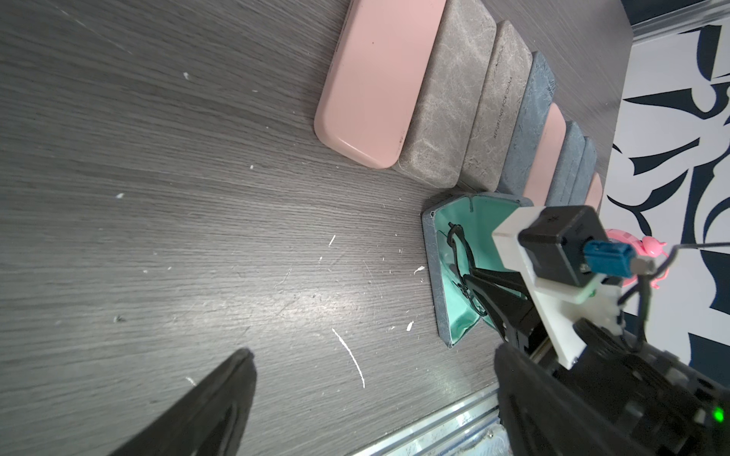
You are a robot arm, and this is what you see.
For the fingers to point right at the pink case located at (373, 81), the wrist-cam view says move up.
The along-axis distance from the fingertips to the pink case located at (373, 81) works out to 14 cm.
